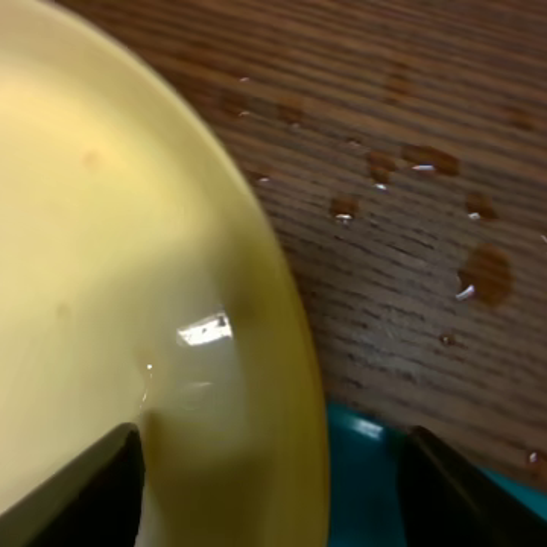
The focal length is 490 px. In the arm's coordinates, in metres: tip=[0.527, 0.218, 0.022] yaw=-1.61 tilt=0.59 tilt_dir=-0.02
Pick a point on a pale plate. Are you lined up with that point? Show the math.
Pale plate: pixel (41, 295)
Where the gripper would land: (269, 438)
Offset right in the picture ≈ -0.050 m
Offset up in the picture ≈ 0.031 m
Picture right, in the arm's axes = (cos(yaw), sin(yaw)) = (cos(-1.61), sin(-1.61)) = (-0.039, -0.999)
Picture up, in the arm's axes = (-sin(yaw), cos(yaw)) = (0.999, -0.039)
Move = offset right × picture right + offset up × picture up = -0.050 × (-0.039, -0.999) + 0.031 × (0.999, -0.039) = (0.033, 0.049) m
Goal = tip + move = (0.527, 0.218) + (0.033, 0.049) = (0.560, 0.267) m
Distance to move = √(0.033² + 0.049²) = 0.059 m
Lined up (within 0.02 m)? 0.059 ≥ 0.02, so no
